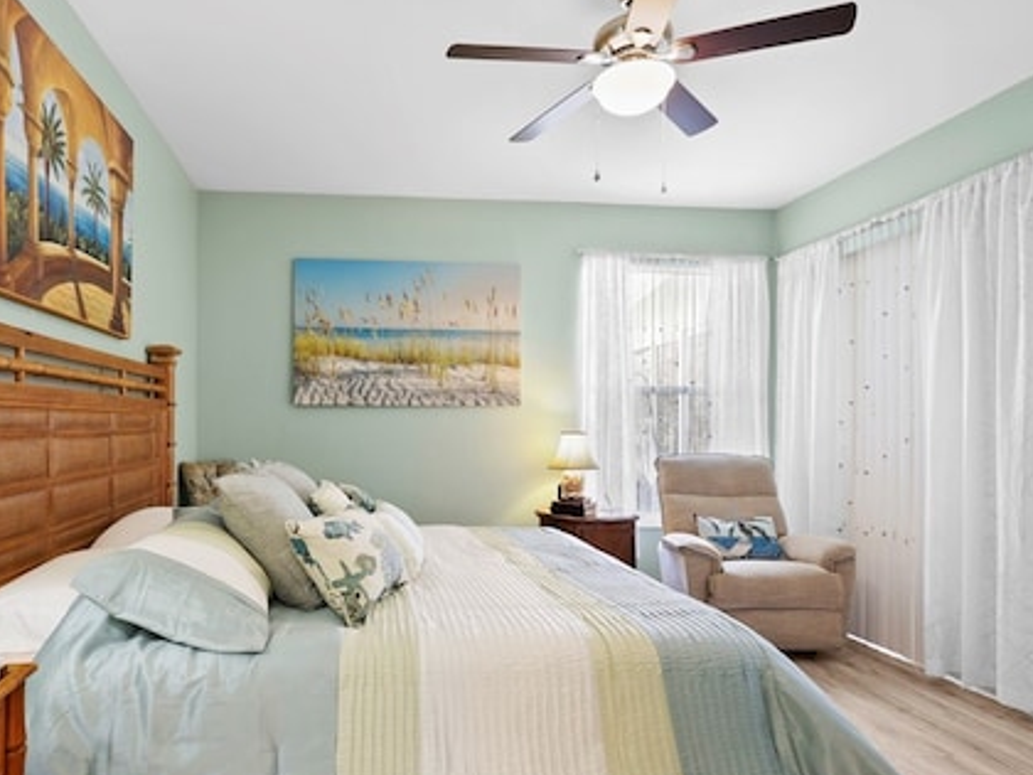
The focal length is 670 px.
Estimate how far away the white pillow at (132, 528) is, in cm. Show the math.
Opposite edges: (91, 546), (174, 507)
Real size ≈ 30.8 cm
Size in pixels = √((174 - 91)² + (546 - 507)²) = 92 px
Depth = focal length × real size / size in pixels = 670 × 30.8 / 92 = 224.3 cm
